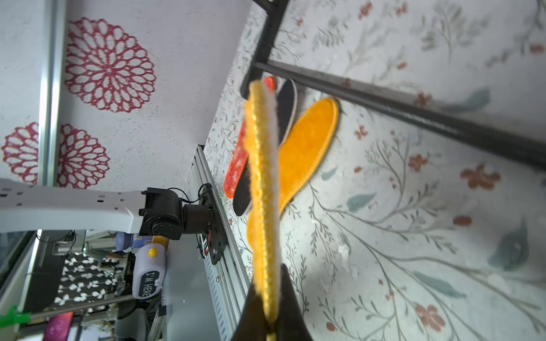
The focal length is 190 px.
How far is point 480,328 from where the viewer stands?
11.6 centimetres

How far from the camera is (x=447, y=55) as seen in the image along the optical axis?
15.2 cm

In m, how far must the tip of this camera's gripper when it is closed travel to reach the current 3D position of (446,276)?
0.128

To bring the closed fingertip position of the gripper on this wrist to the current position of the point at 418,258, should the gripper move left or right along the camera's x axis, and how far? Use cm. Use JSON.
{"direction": "right", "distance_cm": 11.2}

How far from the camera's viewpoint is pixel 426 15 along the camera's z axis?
16.8 centimetres

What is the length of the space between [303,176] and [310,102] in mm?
100

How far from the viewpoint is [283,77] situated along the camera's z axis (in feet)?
0.996

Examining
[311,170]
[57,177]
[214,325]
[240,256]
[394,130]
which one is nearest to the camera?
[394,130]

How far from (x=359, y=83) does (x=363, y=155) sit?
78 mm

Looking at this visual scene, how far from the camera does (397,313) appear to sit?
15.0 cm

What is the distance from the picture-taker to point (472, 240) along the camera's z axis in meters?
0.125

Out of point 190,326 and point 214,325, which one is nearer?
point 214,325

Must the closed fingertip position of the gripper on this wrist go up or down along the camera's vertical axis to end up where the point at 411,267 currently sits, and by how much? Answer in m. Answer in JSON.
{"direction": "down", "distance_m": 0.022}

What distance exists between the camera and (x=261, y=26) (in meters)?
0.433

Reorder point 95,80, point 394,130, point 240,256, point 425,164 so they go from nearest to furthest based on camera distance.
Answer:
point 425,164 < point 394,130 < point 240,256 < point 95,80

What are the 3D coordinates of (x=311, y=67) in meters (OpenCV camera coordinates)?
(0.059, -0.135, 0.278)

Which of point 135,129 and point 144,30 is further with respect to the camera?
point 135,129

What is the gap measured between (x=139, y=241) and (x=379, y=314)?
3.045 feet

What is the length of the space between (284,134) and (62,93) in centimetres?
59.5

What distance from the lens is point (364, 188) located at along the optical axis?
18.7 centimetres

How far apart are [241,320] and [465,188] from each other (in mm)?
163

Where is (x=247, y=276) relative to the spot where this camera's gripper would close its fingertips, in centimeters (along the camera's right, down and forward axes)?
(-4.0, 12.2, 22.6)

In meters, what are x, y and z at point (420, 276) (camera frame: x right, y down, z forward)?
(0.112, 0.077, 0.143)

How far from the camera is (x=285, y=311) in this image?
0.214 ft

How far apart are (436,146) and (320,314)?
18.7cm

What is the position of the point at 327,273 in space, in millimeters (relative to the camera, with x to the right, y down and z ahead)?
(60, 105, 203)
